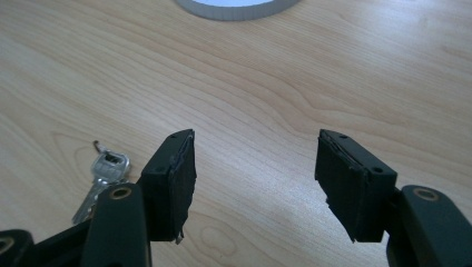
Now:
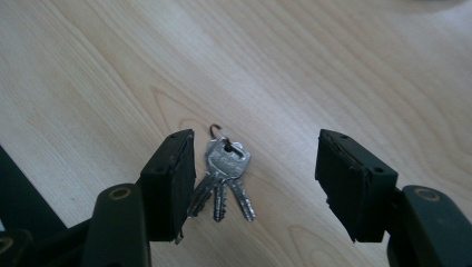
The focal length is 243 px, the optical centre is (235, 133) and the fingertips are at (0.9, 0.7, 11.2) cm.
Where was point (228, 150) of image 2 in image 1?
[108, 159]
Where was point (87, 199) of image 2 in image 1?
out of view
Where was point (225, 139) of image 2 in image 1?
[104, 151]
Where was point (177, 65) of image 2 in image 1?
[72, 110]
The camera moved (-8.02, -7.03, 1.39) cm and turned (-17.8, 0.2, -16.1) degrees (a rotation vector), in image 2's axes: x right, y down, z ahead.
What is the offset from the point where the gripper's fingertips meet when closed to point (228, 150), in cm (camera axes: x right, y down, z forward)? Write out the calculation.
Match in image 1: (108, 159)
Lens distortion: small
Without the rotation = (108, 159) rotated by (17.8, -0.2, 16.1) degrees = (111, 45)
Parallax in x = 111 − 228 = -117 px
Pixels from centre = 111 − 235 = -124 px
Depth = (focal length × move right − pixels from centre × move ahead) / parallax = (243 × (-8.02) − (-124) × 1.39) / (-117) = (-1948.86 − (-172.36)) / (-117) = -1776.5 / (-117) = 15.2 cm
Right of the camera = (x − centre x) × depth / focal length = (228 − 235) × 15.2 / 243 = -0.4 cm
Down from the camera = (y − centre y) × depth / focal length = (150 − 133) × 15.2 / 243 = 1.1 cm
Offset = (right, down, depth) − fingertips = (-0.4, 1.1, 15.2) − (0.9, 0.7, 11.2) = (-1.3, 0.4, 4.0) cm
Between the fingers? no
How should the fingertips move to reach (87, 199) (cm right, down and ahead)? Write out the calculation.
Match in image 1: out of view, so can't triangulate
Depth ≈ 15.6 cm
Right of the camera = (x − centre x) × depth / focal length = (87 − 235) × 15.6 / 243 = -9.5 cm
Down from the camera = (y − centre y) × depth / focal length = (199 − 133) × 15.6 / 243 = 4.2 cm
Offset = (right, down, depth) − fingertips = (-9.5, 4.2, 15.6) − (0.9, 0.7, 11.2) = (-10.4, 3.5, 4.4) cm
Between the fingers? no
